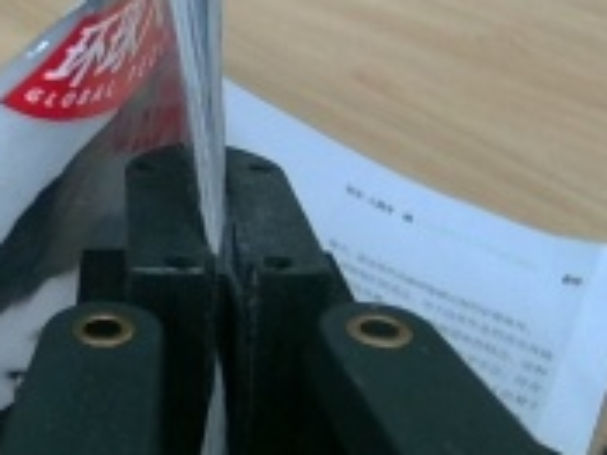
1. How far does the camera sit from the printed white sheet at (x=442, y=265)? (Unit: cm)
24.9 cm
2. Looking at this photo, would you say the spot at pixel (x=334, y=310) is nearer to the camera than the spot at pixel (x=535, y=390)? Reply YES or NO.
YES
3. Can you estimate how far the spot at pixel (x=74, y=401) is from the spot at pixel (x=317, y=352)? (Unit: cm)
2.5 cm
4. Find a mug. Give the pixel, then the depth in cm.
No mug in this image
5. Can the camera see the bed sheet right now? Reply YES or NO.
NO
